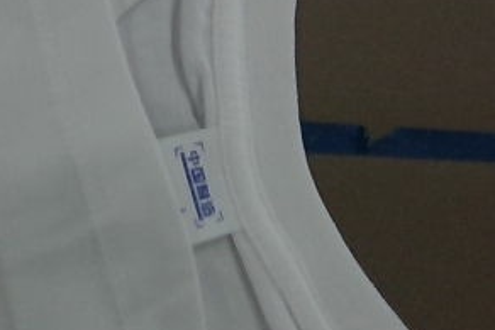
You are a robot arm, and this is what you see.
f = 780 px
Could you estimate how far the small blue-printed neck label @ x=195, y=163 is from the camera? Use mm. 220mm
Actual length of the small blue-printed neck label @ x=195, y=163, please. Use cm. 3.0cm
